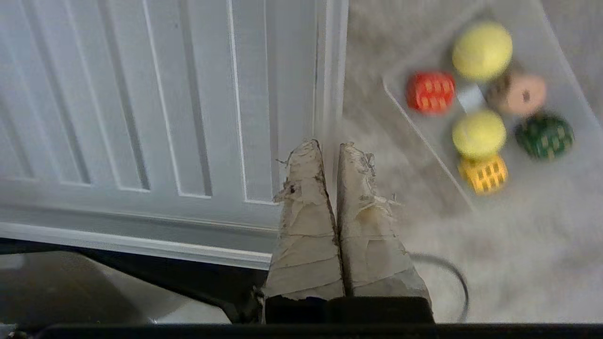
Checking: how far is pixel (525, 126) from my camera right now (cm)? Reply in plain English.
From the lens, pixel (525, 126) is about 42.5 cm away.
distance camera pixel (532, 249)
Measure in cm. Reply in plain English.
Along the camera's viewing axis, pixel (532, 249) is 52.9 cm out.
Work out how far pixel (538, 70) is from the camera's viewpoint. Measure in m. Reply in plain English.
In this image, the depth of pixel (538, 70) is roughly 0.409 m.
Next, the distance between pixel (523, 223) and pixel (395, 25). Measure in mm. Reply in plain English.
Between pixel (523, 223) and pixel (395, 25), the distance is 395 mm.
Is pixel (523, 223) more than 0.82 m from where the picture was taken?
No
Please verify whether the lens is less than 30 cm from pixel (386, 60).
No
